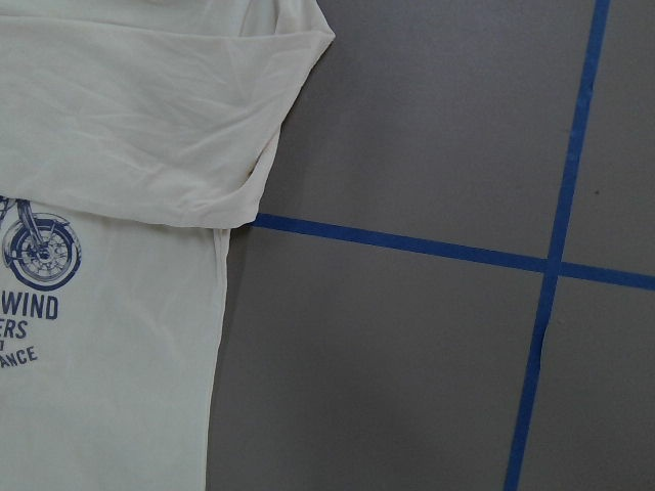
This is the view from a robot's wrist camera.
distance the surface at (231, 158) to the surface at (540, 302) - 0.24 m.
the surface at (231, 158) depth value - 0.33 m.
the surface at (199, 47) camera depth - 0.33 m.
